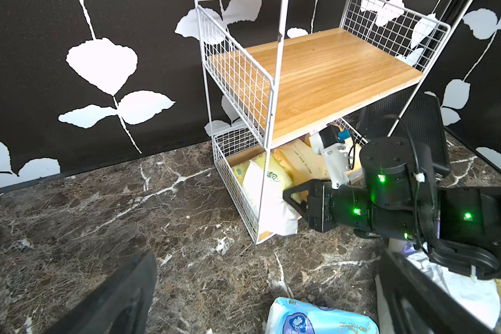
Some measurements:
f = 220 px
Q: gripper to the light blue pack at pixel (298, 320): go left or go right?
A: Confirmed: right.
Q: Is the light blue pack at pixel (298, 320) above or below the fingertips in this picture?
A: The light blue pack at pixel (298, 320) appears below the fingertips in the picture.
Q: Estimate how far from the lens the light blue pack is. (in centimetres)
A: The camera is 29.8 centimeters from the light blue pack.
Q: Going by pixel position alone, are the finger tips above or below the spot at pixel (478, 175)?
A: The finger tips appear below the spot at pixel (478, 175) in the photo.
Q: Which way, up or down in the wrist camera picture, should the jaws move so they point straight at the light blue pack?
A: Shift down.
